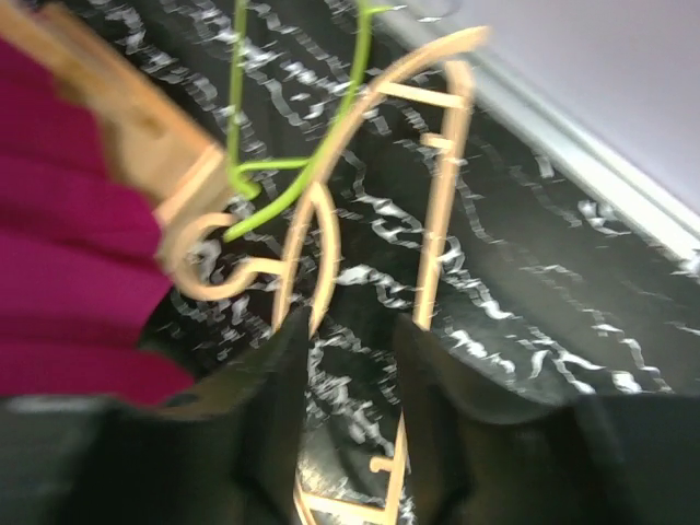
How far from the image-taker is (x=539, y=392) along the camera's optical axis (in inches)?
12.76

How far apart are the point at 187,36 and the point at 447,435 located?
1.526ft

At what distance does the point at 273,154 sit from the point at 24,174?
18.3cm

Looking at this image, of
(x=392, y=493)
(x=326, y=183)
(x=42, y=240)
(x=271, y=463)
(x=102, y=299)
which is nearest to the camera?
(x=271, y=463)

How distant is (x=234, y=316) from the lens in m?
0.371

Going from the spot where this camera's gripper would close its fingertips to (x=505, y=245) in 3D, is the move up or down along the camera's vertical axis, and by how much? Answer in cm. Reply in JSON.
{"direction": "up", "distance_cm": 3.7}

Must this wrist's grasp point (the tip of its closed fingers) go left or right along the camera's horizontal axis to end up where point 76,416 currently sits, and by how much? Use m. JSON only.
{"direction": "left", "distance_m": 0.020}

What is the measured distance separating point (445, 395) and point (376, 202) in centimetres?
29.4

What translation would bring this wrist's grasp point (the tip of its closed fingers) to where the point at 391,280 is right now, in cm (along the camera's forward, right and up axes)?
(20.3, 3.2, 0.8)

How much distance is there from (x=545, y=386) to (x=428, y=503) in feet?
0.906

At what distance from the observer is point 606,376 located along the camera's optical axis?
31.8 centimetres

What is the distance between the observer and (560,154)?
343mm

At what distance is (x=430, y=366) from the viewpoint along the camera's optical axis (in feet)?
0.313

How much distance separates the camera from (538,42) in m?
0.356

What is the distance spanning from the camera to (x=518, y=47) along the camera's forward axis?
1.186 ft

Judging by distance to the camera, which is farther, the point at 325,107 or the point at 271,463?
the point at 325,107

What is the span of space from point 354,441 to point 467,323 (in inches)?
5.13

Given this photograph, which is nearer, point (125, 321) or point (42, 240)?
point (42, 240)

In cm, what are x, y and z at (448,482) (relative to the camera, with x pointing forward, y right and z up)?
(6.5, 1.5, -3.3)

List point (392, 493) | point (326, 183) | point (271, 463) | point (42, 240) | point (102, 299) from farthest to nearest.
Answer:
1. point (326, 183)
2. point (392, 493)
3. point (102, 299)
4. point (42, 240)
5. point (271, 463)

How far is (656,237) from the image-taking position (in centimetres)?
32.4

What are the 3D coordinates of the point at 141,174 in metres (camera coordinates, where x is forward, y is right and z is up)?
(0.398, -0.199, 0.087)

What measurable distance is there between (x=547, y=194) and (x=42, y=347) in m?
0.361

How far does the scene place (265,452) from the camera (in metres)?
0.080

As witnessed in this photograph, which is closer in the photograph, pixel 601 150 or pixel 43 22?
pixel 43 22

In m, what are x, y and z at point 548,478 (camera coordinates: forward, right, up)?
(0.039, 0.018, -0.020)

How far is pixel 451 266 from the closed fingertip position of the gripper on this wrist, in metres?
0.213
